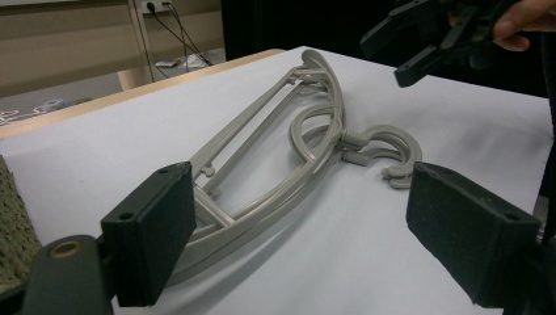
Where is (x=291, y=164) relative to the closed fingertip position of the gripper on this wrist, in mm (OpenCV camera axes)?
(6, 2, 197)

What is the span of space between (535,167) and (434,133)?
0.106m

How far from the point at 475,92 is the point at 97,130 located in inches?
22.56

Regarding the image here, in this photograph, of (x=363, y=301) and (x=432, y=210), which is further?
(x=363, y=301)

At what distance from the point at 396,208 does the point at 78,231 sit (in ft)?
0.893

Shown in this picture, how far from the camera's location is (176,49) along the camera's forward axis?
1.724 meters

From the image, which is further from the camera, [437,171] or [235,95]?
[235,95]

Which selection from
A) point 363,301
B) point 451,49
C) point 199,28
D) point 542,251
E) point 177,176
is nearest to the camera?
point 542,251

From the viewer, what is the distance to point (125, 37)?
152.6 cm

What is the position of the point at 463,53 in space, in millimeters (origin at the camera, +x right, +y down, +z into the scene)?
(166, -92, 250)

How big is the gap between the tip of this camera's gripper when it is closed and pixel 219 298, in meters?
0.125

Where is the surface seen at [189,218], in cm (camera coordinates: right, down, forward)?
(-2.8, 2.0, 9.1)

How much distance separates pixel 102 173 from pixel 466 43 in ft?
1.210

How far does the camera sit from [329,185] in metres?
0.282

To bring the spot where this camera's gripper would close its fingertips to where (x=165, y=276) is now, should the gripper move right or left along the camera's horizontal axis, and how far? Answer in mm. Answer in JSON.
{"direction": "left", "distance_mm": 40}

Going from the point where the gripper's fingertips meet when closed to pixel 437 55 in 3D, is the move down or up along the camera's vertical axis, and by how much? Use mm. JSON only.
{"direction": "up", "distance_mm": 100}

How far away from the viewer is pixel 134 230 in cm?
6.4

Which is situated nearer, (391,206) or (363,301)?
(363,301)

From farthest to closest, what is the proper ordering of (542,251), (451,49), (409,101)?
(409,101) > (451,49) > (542,251)

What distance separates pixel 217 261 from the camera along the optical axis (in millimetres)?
208

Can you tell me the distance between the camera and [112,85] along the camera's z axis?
6.998 ft

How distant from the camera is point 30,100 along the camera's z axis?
1.924m

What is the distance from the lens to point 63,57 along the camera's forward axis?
1.409 m

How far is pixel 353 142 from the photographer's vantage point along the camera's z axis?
0.298 m

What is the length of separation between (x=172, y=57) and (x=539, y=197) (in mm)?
1831

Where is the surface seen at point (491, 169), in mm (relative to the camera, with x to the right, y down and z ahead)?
(231, 14, 304)

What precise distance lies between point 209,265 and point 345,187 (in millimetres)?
148
